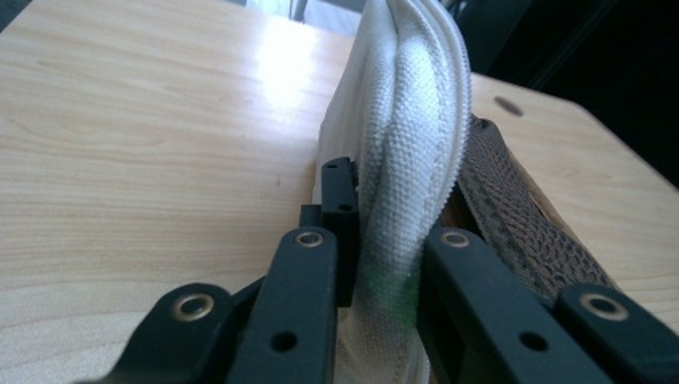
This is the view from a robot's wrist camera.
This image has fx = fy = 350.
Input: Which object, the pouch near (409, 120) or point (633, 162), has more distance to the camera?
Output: Farther: point (633, 162)
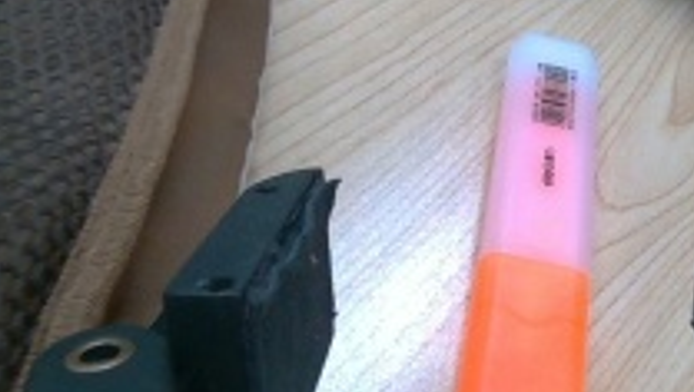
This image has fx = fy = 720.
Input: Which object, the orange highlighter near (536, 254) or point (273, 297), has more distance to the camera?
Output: Farther: the orange highlighter near (536, 254)
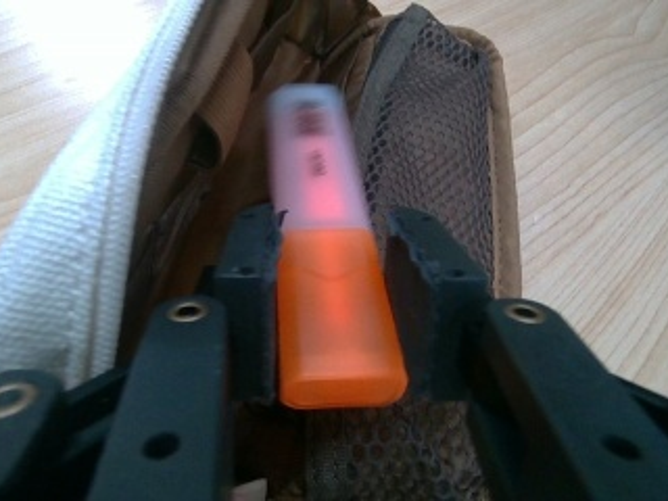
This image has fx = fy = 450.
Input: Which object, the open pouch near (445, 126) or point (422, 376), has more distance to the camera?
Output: Farther: the open pouch near (445, 126)
